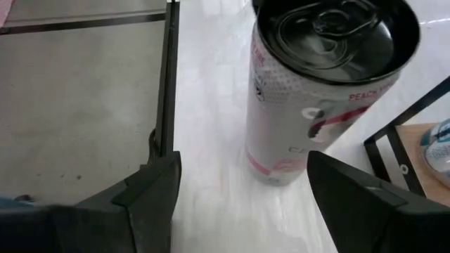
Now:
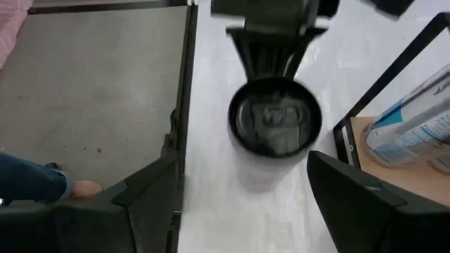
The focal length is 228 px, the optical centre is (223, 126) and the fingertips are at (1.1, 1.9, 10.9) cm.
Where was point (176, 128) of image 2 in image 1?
[158, 152]
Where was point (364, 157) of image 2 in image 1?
[430, 181]
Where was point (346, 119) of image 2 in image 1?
[388, 129]
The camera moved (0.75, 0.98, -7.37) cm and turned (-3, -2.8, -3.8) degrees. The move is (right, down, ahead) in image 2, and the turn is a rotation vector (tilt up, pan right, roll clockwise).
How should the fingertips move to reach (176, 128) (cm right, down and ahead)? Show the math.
In image 1: (158, 152)
Lens distortion: small
With the camera's turn undone = (158, 152) rotated by (3, 2.8, 3.8) degrees = (169, 136)
Disparity in y = 136 - 128 = 8 px, too small to triangulate
Estimated depth ≈ 30.9 cm
Right of the camera = (x - centre x) × depth / focal length = (176 - 223) × 30.9 / 228 = -6.4 cm
Down from the camera = (y - centre y) × depth / focal length = (128 - 126) × 30.9 / 228 = 0.3 cm
From the fingertips = (right, down, depth) - fingertips = (-6.4, 0.3, 30.9) - (1.1, 1.9, 10.9) = (-7.5, -1.6, 20.0) cm
Between the fingers? no
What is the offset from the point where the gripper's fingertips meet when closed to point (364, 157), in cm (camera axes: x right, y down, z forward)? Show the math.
In image 1: (430, 181)
Lens distortion: small
With the camera's turn undone = (430, 181) rotated by (3, 2.8, 3.8) degrees = (444, 185)
Disparity in x = 444 - 364 = 80 px
Pixels from centre = 444 - 223 = 221 px
Depth = (focal length × move right - pixels from centre × move ahead) / disparity = (228 × 0.75 - 221 × (-7.37)) / 80 = (171 - (-1628.77)) / 80 = 1799.77 / 80 = 22.5 cm
Right of the camera = (x - centre x) × depth / focal length = (364 - 223) × 22.5 / 228 = 13.9 cm
Down from the camera = (y - centre y) × depth / focal length = (157 - 126) × 22.5 / 228 = 3.1 cm
From the fingertips = (right, down, depth) - fingertips = (13.9, 3.1, 22.5) - (1.1, 1.9, 10.9) = (12.8, 1.2, 11.6) cm
Between the fingers? no
